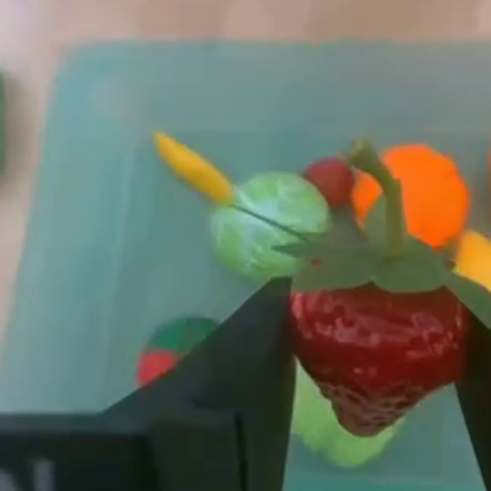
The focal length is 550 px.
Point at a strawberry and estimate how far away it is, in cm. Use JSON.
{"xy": [384, 306], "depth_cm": 8.9}
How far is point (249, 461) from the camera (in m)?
0.070
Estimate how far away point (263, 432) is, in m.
0.077
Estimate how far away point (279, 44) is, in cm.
31.1
